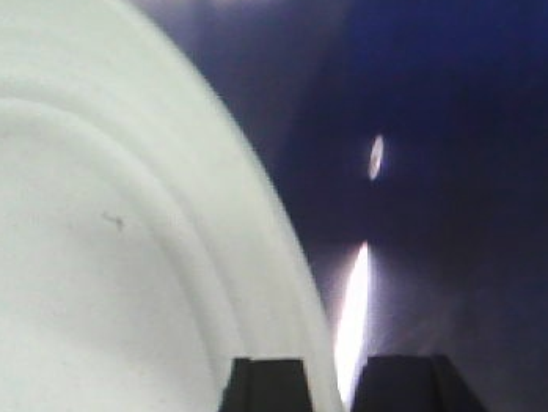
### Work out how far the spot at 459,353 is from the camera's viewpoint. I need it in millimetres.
283 millimeters

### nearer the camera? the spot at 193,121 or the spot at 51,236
the spot at 193,121

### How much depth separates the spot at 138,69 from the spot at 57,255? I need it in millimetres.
25 millimeters

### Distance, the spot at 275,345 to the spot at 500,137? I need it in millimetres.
268 millimeters

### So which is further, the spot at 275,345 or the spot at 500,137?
the spot at 500,137

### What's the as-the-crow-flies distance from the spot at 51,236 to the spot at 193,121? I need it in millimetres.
46 millimeters

